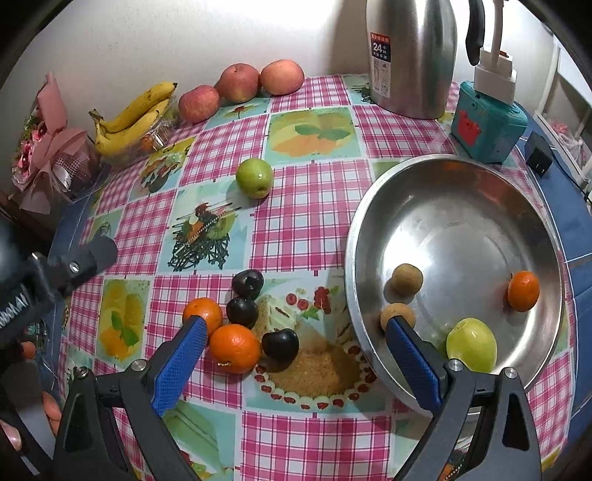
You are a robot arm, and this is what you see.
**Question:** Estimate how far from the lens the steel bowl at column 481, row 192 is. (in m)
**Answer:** The distance between the lens and the steel bowl at column 481, row 192 is 0.171 m.

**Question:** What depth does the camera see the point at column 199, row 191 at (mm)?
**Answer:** The camera sees the point at column 199, row 191 at a depth of 262 mm.

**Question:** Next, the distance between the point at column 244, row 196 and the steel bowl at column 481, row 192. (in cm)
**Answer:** Between the point at column 244, row 196 and the steel bowl at column 481, row 192, the distance is 26.0 cm.

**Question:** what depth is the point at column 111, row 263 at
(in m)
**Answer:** In this image, the depth of the point at column 111, row 263 is roughly 0.099 m.

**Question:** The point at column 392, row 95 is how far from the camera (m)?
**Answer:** The estimated depth of the point at column 392, row 95 from the camera is 0.232 m.

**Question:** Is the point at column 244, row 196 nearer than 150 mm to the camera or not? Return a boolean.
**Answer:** false

